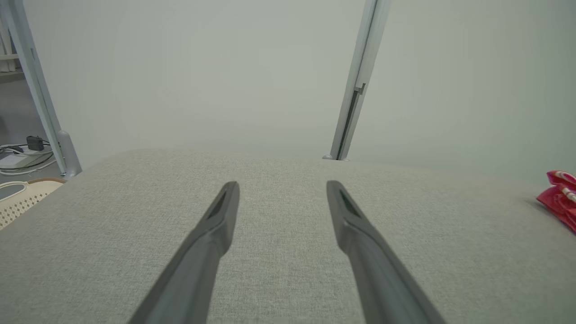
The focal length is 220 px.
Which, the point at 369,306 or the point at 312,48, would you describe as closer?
the point at 369,306

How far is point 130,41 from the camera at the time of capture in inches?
24.97

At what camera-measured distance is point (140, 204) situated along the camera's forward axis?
0.966 feet

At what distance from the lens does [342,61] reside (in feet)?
2.25

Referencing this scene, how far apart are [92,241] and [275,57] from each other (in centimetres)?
63.7

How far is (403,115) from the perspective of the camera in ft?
2.47

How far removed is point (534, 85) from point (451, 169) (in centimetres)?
37.4

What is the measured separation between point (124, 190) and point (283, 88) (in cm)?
54.6

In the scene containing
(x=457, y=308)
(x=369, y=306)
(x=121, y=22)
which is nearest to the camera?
(x=369, y=306)

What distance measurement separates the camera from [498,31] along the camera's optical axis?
2.049 ft

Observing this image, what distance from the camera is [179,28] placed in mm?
625

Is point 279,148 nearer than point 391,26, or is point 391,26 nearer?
point 391,26

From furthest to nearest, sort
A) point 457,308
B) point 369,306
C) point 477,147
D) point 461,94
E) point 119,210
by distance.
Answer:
point 477,147, point 461,94, point 119,210, point 457,308, point 369,306

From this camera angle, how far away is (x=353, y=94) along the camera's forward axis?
73.4cm

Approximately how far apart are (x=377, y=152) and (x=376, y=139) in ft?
0.18

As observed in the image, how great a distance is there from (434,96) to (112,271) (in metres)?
0.90

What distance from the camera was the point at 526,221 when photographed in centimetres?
35.8

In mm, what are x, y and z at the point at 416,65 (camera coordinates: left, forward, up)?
(-396, 676, 326)

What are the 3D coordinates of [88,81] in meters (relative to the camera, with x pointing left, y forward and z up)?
(0.649, 0.682, 0.288)

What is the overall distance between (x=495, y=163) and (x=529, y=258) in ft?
2.51

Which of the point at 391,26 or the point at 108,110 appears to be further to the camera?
the point at 108,110

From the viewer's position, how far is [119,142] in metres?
0.79

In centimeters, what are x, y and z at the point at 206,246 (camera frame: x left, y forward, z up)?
(2.7, 7.2, -2.5)
